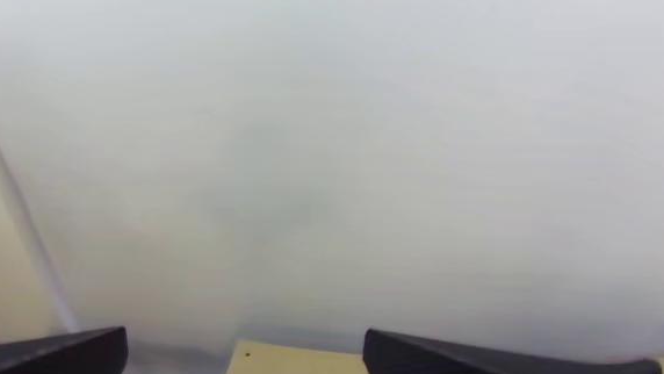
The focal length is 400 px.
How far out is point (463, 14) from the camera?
0.420m

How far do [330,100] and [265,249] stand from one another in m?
0.252

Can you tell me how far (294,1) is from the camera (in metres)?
0.423

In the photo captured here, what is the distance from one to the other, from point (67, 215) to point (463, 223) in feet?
2.124

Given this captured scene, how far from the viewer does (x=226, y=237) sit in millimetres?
591

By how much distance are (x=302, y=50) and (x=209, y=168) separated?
0.210m

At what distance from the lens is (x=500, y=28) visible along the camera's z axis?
0.423 metres

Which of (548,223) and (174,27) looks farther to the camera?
(548,223)

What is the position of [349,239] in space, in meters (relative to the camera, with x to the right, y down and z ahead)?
(0.027, 0.076, 0.584)

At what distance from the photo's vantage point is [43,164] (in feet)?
1.761

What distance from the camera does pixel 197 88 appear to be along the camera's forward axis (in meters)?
0.478

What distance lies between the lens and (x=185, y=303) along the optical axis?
2.194ft

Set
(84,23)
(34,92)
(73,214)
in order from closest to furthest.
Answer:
(84,23), (34,92), (73,214)

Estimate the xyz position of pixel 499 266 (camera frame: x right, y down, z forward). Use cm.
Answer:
(27.0, 11.5, 58.6)

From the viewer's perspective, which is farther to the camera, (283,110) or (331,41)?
(283,110)

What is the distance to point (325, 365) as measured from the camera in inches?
22.87

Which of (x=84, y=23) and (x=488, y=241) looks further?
(x=488, y=241)

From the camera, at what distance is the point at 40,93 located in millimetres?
473

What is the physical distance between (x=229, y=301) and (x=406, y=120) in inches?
16.72

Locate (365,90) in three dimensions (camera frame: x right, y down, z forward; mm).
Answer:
(43, -117, 475)

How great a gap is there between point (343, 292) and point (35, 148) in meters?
0.564

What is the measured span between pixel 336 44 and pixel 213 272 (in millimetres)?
409

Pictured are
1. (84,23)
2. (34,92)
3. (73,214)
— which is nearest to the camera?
(84,23)
